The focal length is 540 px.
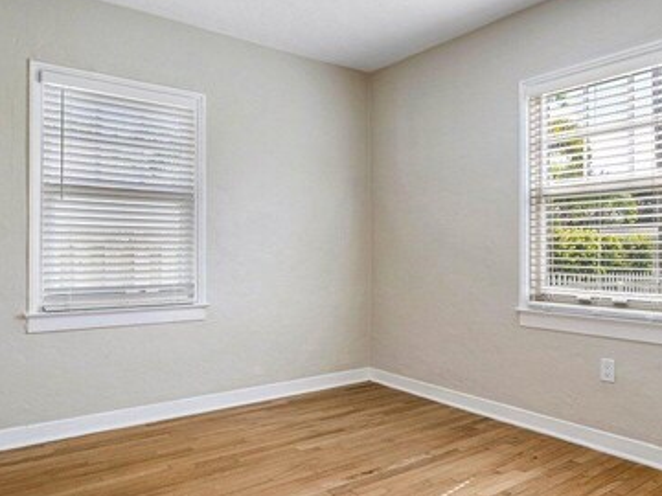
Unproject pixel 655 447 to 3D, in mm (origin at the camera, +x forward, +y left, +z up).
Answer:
(2603, -1708, -1047)

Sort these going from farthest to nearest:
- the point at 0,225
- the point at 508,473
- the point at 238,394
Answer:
the point at 238,394 → the point at 0,225 → the point at 508,473

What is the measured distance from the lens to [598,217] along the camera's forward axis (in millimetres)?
2959

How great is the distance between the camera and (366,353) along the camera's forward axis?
465cm

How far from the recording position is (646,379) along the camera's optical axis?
267 centimetres

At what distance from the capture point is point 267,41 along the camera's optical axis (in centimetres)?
409

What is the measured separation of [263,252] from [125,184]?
106cm

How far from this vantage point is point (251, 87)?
411 centimetres

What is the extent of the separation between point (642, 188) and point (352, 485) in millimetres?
2153

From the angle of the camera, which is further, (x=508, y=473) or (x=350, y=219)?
(x=350, y=219)

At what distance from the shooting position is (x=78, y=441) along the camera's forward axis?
128 inches

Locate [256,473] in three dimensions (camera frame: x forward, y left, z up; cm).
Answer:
(272, 37, -116)

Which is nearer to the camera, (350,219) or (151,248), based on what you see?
(151,248)

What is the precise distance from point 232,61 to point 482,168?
6.38 feet

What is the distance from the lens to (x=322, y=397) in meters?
4.09

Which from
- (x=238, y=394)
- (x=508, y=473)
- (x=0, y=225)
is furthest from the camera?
(x=238, y=394)

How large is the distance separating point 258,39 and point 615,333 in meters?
3.14

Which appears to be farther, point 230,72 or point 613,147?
point 230,72

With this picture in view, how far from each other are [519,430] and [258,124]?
2840 mm

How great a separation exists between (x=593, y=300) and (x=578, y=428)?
0.76m

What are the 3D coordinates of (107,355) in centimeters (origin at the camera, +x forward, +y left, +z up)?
(349, 139, -69)

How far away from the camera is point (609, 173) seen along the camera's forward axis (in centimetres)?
291

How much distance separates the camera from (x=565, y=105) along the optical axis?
3168 mm
